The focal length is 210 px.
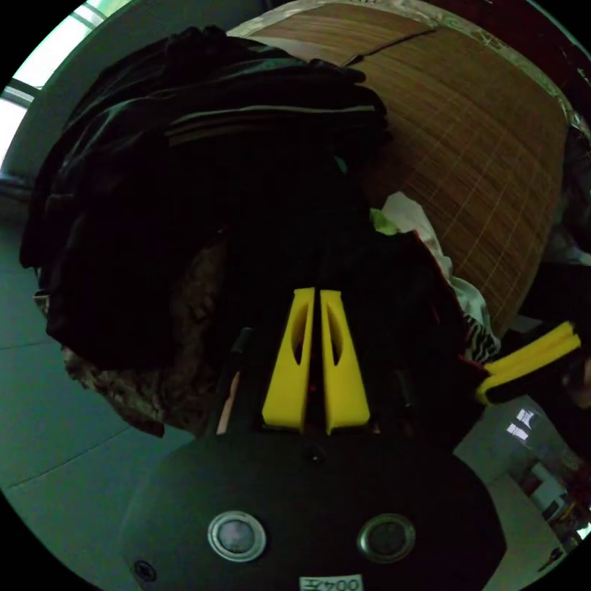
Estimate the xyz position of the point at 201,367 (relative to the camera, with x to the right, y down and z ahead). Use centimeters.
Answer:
(-15.2, 11.4, 30.1)

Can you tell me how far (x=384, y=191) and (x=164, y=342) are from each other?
587mm

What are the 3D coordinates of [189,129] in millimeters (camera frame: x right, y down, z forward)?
(-175, -262, 242)

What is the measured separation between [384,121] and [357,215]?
1.340ft

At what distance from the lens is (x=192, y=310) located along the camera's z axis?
0.27 meters

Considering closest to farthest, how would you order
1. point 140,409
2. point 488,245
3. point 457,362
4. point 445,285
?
1. point 457,362
2. point 445,285
3. point 140,409
4. point 488,245

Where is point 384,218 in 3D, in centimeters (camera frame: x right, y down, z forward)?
(17.9, -15.6, 37.7)

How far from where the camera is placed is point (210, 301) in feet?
0.91

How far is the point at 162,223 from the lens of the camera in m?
0.23

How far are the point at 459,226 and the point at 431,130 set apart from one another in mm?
340

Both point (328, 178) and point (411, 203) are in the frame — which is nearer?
point (328, 178)

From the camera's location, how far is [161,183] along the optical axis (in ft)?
0.74

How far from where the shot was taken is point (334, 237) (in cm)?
27.5

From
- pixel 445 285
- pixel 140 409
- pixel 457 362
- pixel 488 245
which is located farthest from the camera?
pixel 488 245

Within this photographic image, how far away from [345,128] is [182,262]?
1.473 ft

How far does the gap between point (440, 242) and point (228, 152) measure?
52.4 cm

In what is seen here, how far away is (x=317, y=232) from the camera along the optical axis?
0.29m

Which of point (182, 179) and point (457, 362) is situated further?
point (182, 179)

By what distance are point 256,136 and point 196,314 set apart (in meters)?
0.31

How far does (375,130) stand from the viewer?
1.373 feet

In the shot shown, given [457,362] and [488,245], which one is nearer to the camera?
[457,362]

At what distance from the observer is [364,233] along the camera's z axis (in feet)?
0.91

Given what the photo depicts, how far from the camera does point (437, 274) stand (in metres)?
0.25
